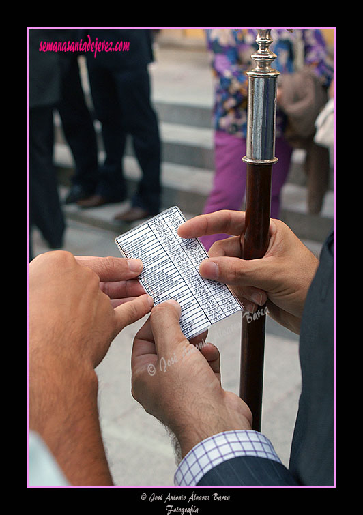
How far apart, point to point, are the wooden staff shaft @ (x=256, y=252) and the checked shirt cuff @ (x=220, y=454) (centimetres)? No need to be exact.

21

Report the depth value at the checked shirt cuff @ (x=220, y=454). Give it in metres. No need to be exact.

0.66

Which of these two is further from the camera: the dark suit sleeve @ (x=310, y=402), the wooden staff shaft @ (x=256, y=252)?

wooden staff shaft

